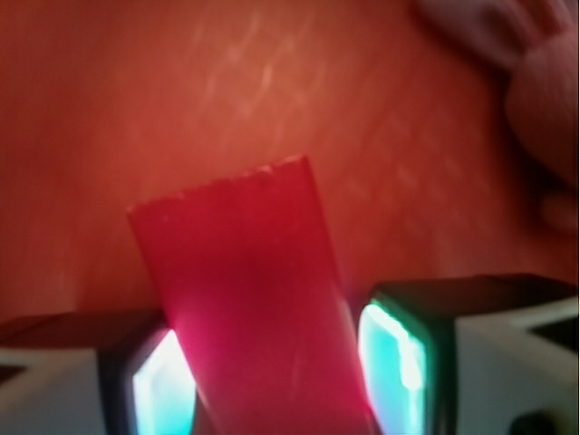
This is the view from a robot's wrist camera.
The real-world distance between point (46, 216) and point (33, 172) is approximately 10 millimetres.
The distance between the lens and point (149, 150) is 61 millimetres.
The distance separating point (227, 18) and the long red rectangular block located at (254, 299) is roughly 56 millimetres.
